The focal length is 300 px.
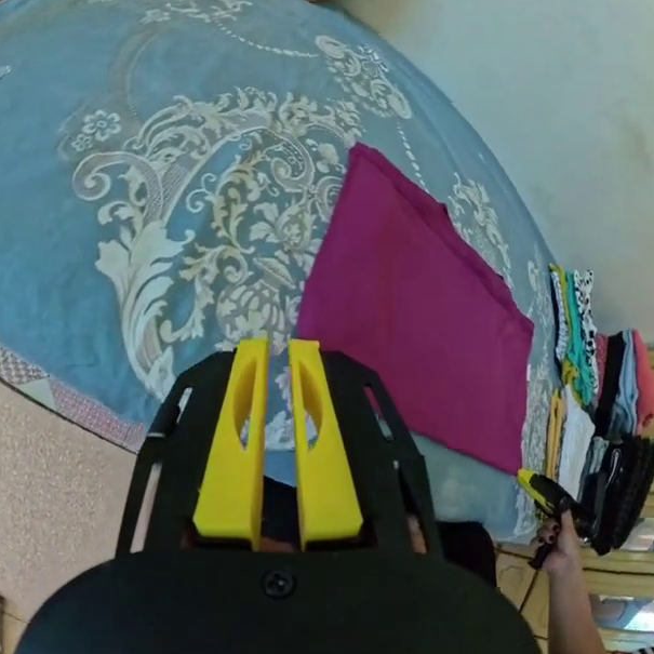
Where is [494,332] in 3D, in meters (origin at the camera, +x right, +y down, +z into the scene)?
(0.293, 0.005, 0.493)

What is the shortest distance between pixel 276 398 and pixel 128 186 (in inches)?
8.22

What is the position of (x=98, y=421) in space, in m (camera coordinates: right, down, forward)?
(-0.471, 0.192, 0.494)

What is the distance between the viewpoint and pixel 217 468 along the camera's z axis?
0.221ft

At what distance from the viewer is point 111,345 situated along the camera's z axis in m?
0.168

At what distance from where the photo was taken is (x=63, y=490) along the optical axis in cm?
42.3

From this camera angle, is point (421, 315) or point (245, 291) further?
point (421, 315)

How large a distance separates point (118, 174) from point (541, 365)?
0.867 metres

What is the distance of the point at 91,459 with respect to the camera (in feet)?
1.559

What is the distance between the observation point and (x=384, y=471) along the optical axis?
7.3 centimetres

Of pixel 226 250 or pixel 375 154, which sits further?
pixel 375 154

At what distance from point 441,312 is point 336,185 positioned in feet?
0.689

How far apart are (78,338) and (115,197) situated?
0.371 feet

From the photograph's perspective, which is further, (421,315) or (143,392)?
(421,315)

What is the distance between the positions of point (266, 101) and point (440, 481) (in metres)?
0.505

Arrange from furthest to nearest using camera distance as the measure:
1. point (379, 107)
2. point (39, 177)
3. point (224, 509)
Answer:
1. point (379, 107)
2. point (39, 177)
3. point (224, 509)

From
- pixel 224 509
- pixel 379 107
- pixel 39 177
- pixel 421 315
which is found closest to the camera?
pixel 224 509

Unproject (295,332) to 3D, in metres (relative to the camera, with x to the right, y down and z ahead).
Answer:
(-0.027, 0.004, 0.257)

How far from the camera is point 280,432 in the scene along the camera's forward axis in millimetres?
226

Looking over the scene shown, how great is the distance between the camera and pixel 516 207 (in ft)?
2.559

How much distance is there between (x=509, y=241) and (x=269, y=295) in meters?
0.679

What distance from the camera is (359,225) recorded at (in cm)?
32.6

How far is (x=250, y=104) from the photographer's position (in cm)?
28.9
